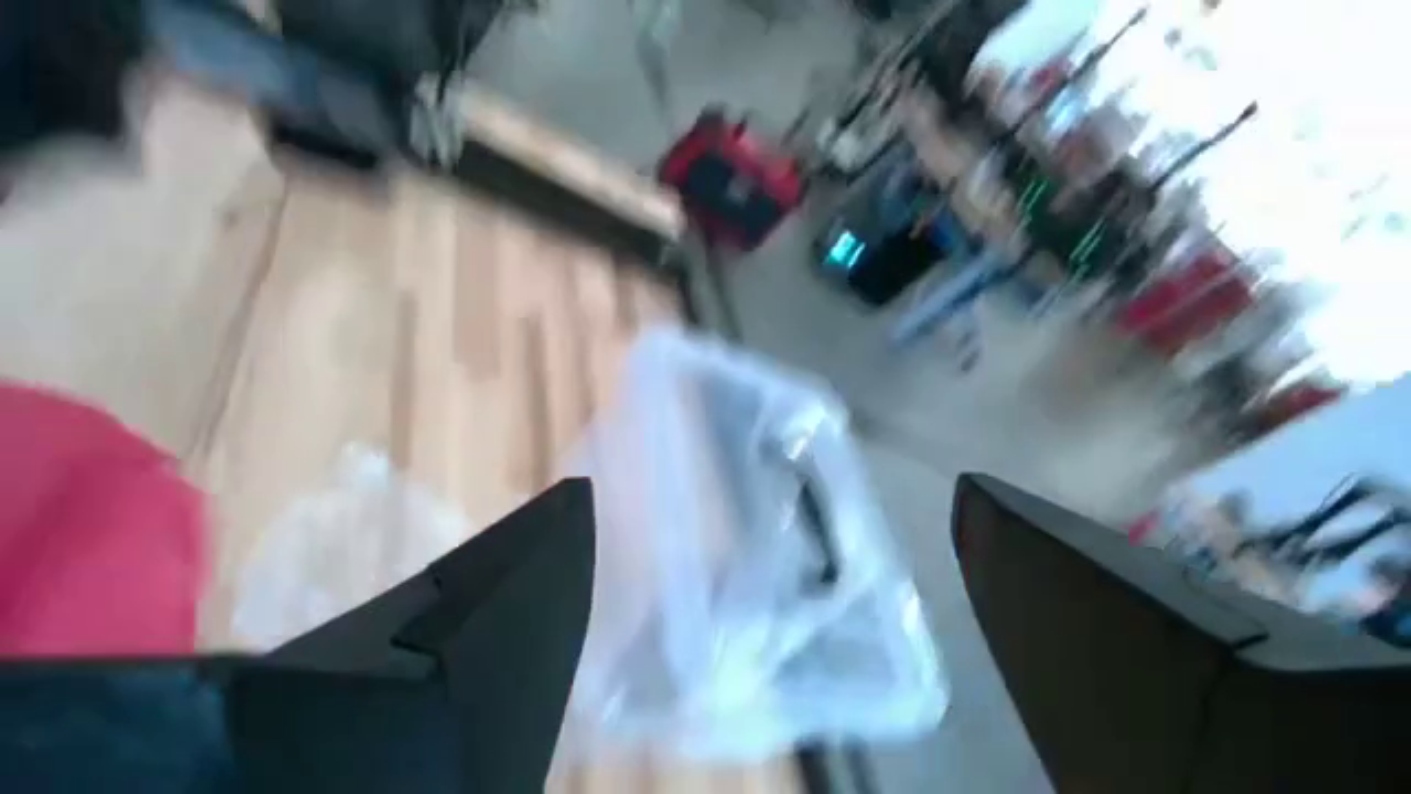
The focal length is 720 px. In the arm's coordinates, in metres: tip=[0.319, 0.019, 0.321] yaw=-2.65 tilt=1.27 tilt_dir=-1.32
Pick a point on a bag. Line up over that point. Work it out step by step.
Bag: at (757, 651)
Spot straight below the gripper: below the picture
Offset right in the picture ≈ 0.163 m
Offset up in the picture ≈ 0.105 m
Picture right, in the arm's axes = (cos(yaw), sin(yaw)) = (cos(-2.65), sin(-2.65)) = (-0.882, -0.472)
Picture up, in the arm's axes = (-sin(yaw), cos(yaw)) = (0.472, -0.882)
Move = offset right × picture right + offset up × picture up = 0.163 × (-0.882, -0.472) + 0.105 × (0.472, -0.882) = (-0.094, -0.170) m
New position = tip + move = (0.319, 0.019) + (-0.094, -0.170) = (0.225, -0.151) m
Distance to move = √((-0.094)² + (-0.170)²) = 0.194 m
Lined up before the move (within 0.02 m)? 0.194 ≥ 0.02, so no
